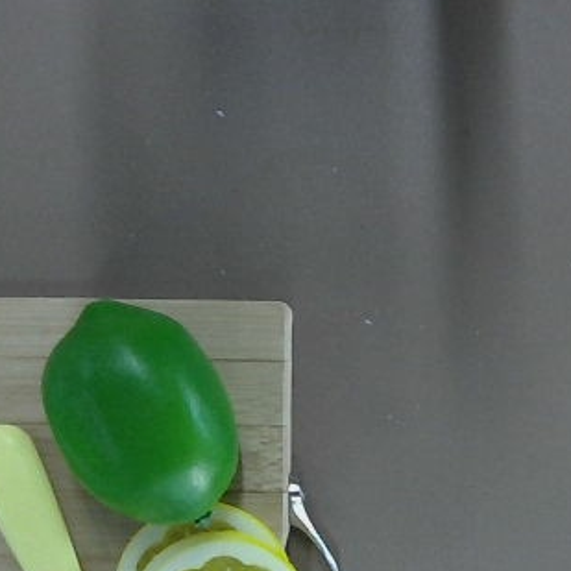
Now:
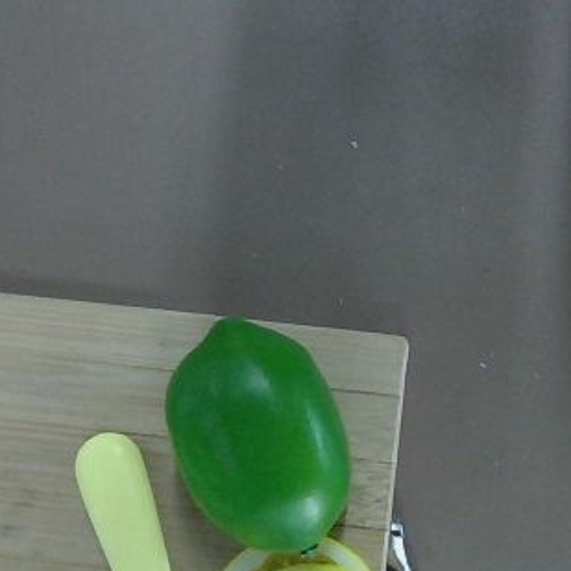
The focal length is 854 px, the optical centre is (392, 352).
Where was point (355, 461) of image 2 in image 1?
[246, 428]
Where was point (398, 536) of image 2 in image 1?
[297, 496]
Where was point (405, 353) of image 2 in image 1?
[288, 318]
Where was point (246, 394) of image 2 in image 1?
[116, 374]
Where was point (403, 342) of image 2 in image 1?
[284, 307]
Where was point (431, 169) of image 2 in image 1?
[299, 131]
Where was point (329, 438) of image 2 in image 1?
[207, 409]
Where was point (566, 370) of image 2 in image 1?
[450, 319]
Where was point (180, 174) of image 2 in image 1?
[47, 159]
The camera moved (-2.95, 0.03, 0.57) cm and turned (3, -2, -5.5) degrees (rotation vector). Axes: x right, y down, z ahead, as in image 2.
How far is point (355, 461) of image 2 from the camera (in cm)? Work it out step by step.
In image 1: (246, 428)
Lens distortion: small
Corrected for the turn = (246, 428) rotated by (-3, 2, 5.5) degrees = (267, 460)
Disparity in x = 267 − 355 = -88 px
Pixels from centre = 267 − 392 = -125 px
Depth = (focal length × move right − pixels from centre × move ahead) / disparity = (854 × (-2.95) − (-125) × 0.57) / (-88) = (-2519.3 − (-71.25)) / (-88) = -2448.05 / (-88) = 27.8 cm
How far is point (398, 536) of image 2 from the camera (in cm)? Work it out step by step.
In image 1: (297, 496)
Lens distortion: small
Corrected for the turn = (297, 496) rotated by (-3, 2, 5.5) degrees = (311, 533)
Disparity in x = 311 − 398 = -87 px
Pixels from centre = 311 − 392 = -81 px
Depth = (focal length × move right − pixels from centre × move ahead) / disparity = (854 × (-2.95) − (-81) × 0.57) / (-87) = (-2519.3 − (-46.17)) / (-87) = -2473.13 / (-87) = 28.4 cm
